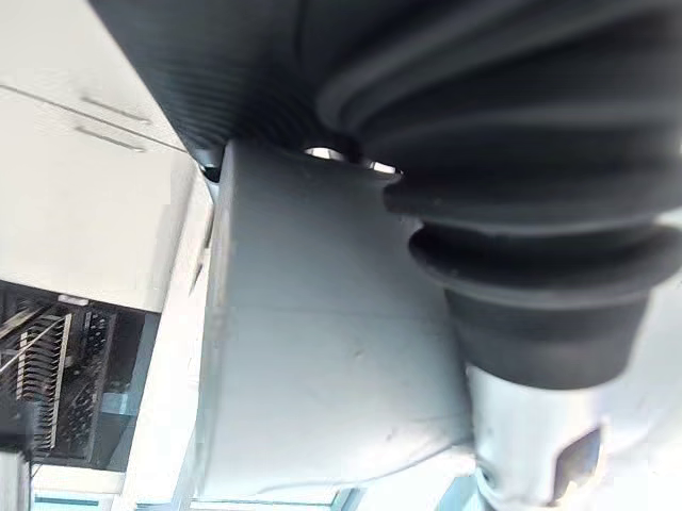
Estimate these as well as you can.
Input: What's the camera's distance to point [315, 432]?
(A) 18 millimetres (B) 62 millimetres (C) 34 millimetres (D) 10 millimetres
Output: (B)
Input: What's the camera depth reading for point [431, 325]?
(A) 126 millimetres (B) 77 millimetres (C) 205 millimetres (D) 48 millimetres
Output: (B)
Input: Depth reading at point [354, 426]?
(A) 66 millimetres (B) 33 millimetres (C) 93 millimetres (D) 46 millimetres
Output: (A)
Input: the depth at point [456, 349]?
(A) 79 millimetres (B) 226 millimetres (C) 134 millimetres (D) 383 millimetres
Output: (A)
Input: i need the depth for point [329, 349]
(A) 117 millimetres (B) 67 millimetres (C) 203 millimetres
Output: (B)
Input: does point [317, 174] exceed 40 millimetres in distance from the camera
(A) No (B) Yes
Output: (B)
